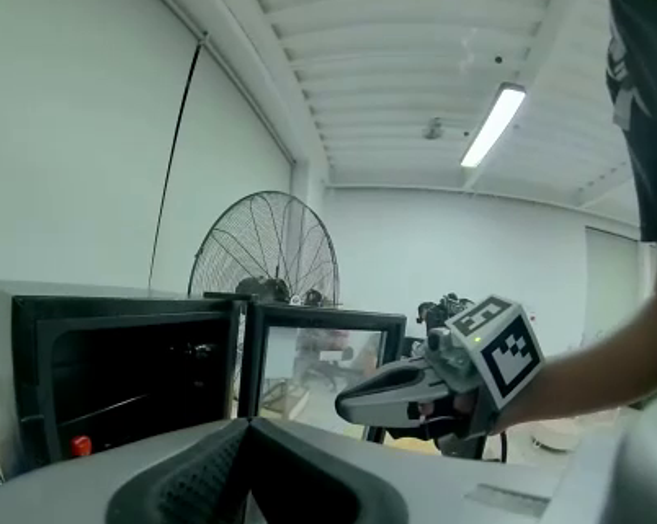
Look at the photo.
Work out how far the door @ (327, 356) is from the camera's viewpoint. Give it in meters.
0.51 m
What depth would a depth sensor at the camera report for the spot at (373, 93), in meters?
2.13 m
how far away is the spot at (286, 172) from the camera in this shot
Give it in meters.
2.60 m
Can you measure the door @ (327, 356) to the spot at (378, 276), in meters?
3.03 m
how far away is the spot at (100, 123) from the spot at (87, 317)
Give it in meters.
0.97 m
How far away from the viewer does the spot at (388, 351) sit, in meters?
0.57 m
